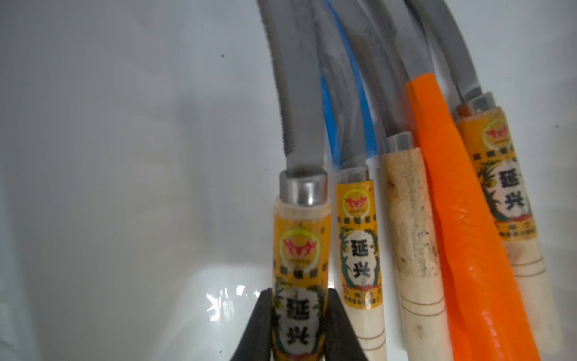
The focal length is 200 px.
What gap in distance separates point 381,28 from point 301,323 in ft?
0.435

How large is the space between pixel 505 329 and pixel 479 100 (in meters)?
0.106

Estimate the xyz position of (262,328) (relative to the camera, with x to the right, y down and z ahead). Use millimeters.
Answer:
(-9, 45, 67)

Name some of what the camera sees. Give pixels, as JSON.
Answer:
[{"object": "wooden-handled sickle", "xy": [299, 237]}]

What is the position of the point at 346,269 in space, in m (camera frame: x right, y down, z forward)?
(0.030, 0.044, 0.110)

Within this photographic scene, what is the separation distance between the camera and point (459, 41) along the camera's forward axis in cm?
10.7

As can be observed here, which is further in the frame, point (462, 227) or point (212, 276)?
point (212, 276)

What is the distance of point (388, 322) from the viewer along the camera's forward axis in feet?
0.441

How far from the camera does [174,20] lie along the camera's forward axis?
0.365 feet

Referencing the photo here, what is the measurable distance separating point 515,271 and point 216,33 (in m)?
0.201

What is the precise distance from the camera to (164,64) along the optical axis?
0.113m

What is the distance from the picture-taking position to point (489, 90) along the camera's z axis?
0.121 m

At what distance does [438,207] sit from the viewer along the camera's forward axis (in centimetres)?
10.4

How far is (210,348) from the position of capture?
0.435 ft

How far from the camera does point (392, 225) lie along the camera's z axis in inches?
4.53

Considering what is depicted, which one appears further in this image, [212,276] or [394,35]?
[212,276]
